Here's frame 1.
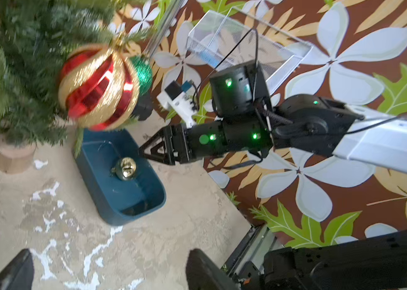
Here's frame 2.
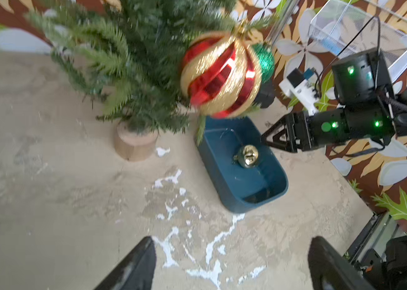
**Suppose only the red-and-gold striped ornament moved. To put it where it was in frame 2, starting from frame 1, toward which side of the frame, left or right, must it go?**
Right.

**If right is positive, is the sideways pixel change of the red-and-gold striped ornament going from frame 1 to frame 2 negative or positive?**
Positive.

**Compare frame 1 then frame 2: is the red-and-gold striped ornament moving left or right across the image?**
Right.

